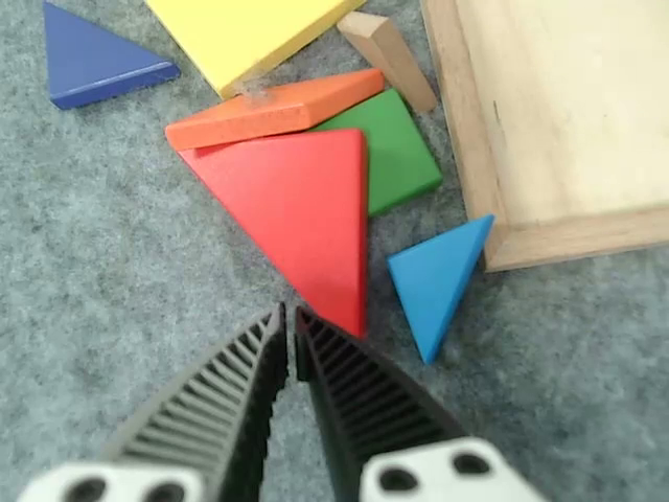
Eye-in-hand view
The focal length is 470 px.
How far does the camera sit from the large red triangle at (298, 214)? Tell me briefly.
In this image, the depth of the large red triangle at (298, 214) is roughly 14.5 centimeters.
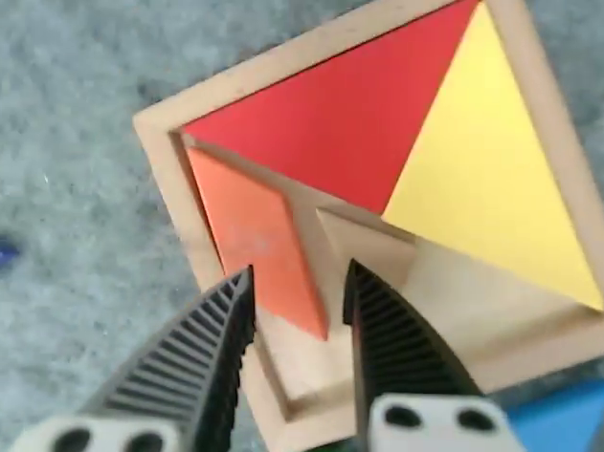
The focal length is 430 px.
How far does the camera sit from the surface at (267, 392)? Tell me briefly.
In this image, the depth of the surface at (267, 392) is roughly 14.9 centimeters.
